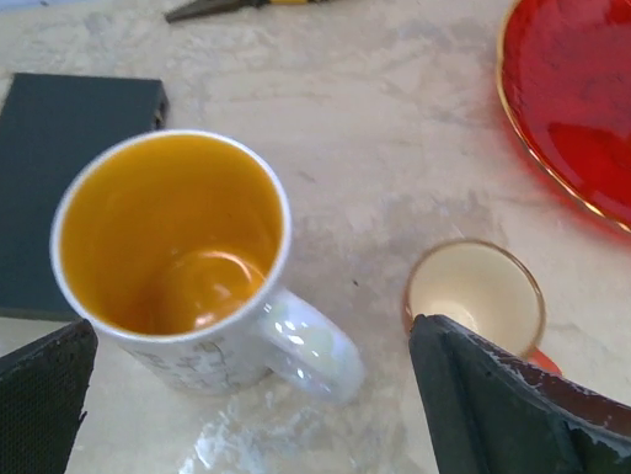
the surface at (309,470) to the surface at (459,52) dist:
29.9 centimeters
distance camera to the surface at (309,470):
26.6 centimeters
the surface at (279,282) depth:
18.8 centimeters
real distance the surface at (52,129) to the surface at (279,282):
21.6 centimeters
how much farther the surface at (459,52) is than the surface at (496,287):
13.3 centimeters
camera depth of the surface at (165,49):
38.1 centimeters
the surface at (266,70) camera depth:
37.5 centimeters
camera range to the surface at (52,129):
31.9 centimeters
